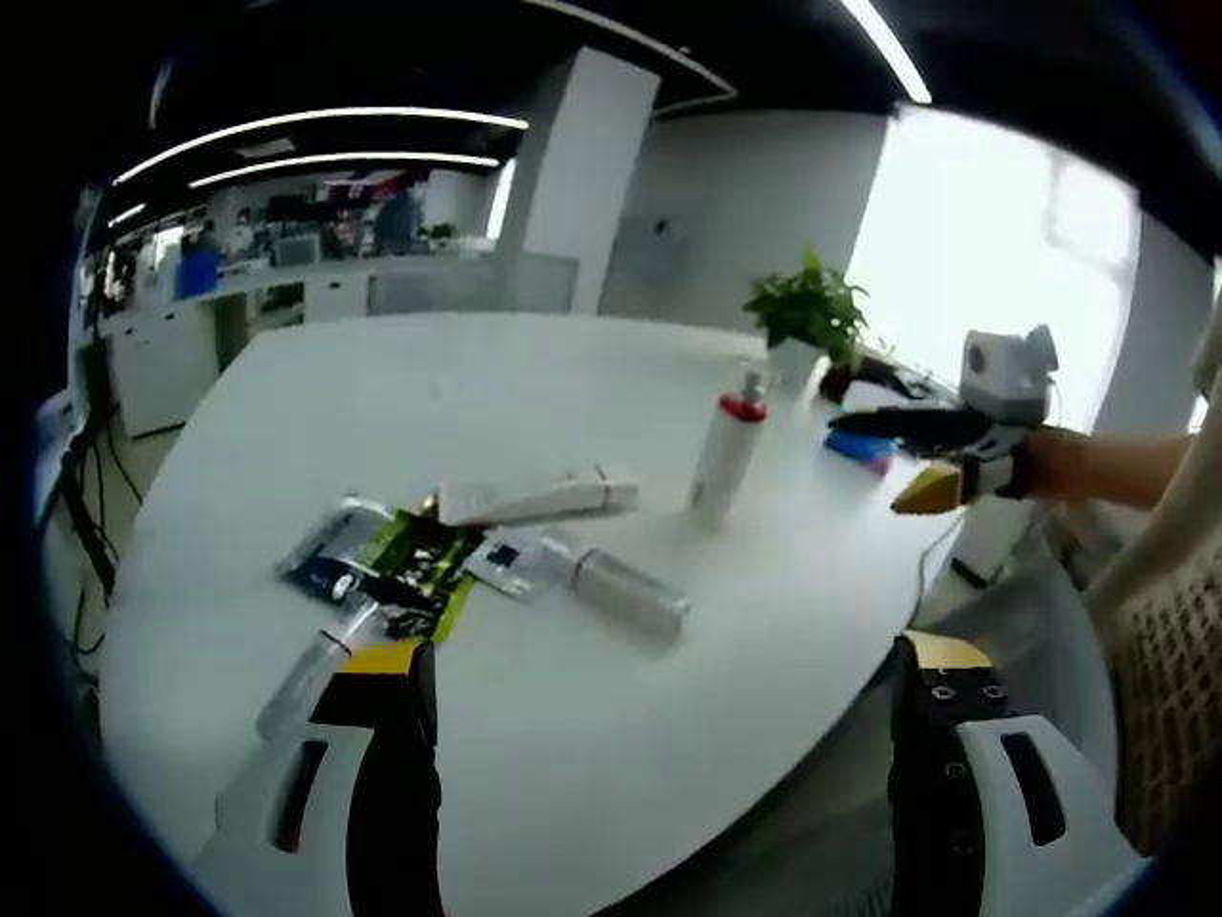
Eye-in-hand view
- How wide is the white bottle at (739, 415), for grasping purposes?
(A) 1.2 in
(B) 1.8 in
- (B) 1.8 in
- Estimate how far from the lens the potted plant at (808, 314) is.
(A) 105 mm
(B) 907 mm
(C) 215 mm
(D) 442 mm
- (B) 907 mm
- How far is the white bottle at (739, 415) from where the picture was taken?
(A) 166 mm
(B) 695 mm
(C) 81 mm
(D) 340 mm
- (D) 340 mm
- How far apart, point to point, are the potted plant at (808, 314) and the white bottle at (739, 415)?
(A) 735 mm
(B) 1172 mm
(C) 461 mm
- (A) 735 mm
